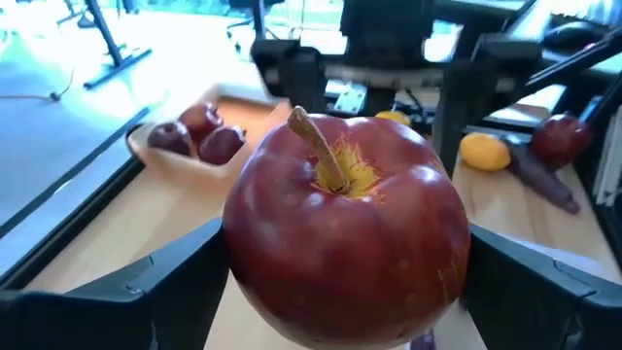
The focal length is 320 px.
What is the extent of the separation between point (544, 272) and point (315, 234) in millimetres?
50

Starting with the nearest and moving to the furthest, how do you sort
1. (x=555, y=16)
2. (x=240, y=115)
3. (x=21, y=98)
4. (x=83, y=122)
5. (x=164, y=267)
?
(x=164, y=267)
(x=240, y=115)
(x=555, y=16)
(x=83, y=122)
(x=21, y=98)

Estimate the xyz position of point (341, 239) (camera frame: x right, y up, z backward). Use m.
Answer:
(0.006, -0.014, -0.073)

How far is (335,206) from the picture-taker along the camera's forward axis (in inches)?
3.04

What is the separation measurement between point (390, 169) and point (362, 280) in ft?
0.101

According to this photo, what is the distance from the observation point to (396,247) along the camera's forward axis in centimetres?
7.3

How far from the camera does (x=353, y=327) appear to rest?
0.076m

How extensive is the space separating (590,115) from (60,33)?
4.321 meters

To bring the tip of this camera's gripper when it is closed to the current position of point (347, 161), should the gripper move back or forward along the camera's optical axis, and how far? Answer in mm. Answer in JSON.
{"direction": "back", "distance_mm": 20}

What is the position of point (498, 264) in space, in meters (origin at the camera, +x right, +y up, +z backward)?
(0.047, -0.022, -0.079)

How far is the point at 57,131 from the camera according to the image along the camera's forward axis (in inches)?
82.33

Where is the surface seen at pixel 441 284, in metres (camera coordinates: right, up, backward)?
(0.032, -0.026, -0.077)

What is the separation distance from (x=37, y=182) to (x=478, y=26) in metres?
2.237

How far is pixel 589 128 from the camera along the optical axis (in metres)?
0.481

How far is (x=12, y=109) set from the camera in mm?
2298

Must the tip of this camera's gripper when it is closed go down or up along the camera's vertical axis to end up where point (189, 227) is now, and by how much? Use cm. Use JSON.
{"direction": "down", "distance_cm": 5.0}

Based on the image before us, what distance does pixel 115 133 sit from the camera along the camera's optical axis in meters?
2.076

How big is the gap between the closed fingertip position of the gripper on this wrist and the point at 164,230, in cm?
40.5

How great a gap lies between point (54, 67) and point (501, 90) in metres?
3.622

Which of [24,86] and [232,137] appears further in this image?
[24,86]

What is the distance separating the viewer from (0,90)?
2.477 m

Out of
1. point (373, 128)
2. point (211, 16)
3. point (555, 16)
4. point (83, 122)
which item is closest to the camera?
point (373, 128)

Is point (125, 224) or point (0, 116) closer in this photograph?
point (125, 224)

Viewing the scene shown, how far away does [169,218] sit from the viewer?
1.510ft

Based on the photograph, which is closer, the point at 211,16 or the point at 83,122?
the point at 83,122

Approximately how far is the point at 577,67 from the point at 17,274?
2.680 ft

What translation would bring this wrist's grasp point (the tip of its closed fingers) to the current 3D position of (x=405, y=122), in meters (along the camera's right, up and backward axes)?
(0.153, 0.119, -0.449)
